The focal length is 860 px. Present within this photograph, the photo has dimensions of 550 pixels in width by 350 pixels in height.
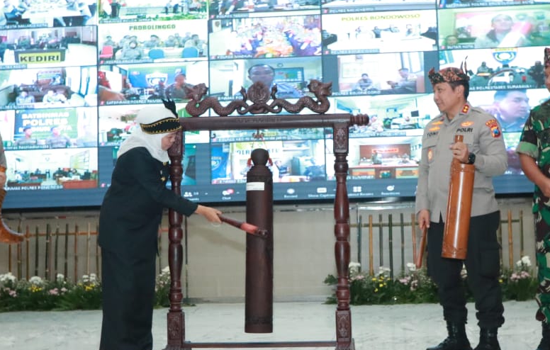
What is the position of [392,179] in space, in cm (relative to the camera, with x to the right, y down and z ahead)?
(109, 4, 794)

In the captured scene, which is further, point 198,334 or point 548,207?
point 198,334

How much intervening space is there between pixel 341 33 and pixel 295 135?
1063 millimetres

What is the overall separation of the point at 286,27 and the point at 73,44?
209 centimetres

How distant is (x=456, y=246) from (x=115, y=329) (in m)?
1.82

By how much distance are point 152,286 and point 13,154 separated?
14.0 ft

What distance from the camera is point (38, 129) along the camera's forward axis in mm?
8355

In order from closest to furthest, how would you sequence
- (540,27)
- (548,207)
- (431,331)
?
1. (548,207)
2. (431,331)
3. (540,27)

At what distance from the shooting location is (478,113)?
179 inches

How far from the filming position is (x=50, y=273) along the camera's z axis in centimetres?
846

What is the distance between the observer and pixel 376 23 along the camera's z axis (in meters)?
8.06

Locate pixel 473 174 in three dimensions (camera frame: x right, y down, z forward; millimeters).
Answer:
(990, -2, 4282)

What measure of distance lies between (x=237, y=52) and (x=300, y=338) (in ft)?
11.5

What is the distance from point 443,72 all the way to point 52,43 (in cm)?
495

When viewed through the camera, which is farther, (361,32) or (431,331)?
(361,32)

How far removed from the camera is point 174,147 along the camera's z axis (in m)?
4.73

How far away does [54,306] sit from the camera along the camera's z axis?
26.4ft

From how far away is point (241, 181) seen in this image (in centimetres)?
814

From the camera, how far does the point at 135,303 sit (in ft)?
14.9

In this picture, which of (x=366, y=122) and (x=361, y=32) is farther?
(x=361, y=32)

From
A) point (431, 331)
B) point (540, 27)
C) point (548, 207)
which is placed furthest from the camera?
point (540, 27)

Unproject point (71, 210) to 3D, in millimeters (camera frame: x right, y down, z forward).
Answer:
(-1970, 338, 8323)

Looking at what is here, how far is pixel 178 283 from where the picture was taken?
4.80 meters
